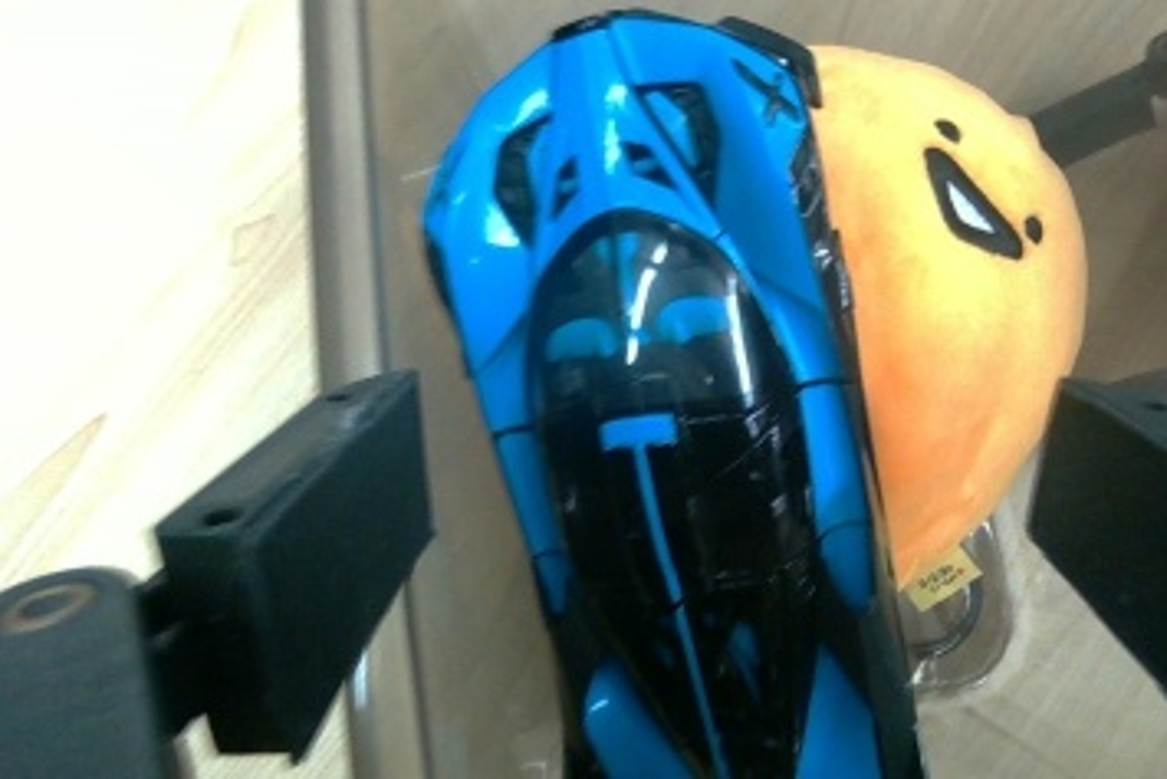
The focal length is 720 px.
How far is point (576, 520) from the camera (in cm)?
9.5
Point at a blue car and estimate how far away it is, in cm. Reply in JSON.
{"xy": [636, 258], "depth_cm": 9.3}
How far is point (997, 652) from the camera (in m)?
0.214
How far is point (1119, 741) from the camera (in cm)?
20.8
